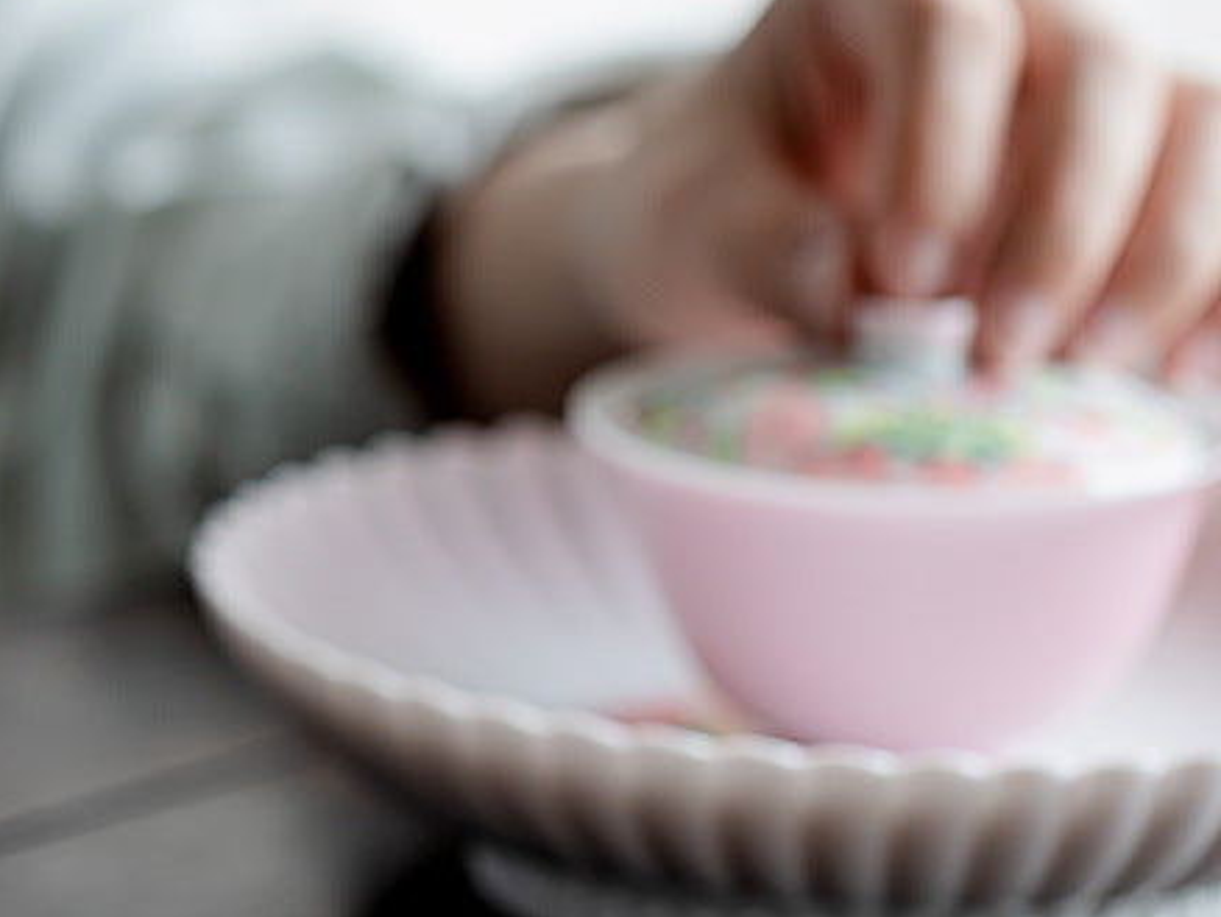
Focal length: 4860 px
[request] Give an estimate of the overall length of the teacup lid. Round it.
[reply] 9 cm
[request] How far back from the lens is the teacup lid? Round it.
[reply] 77 cm
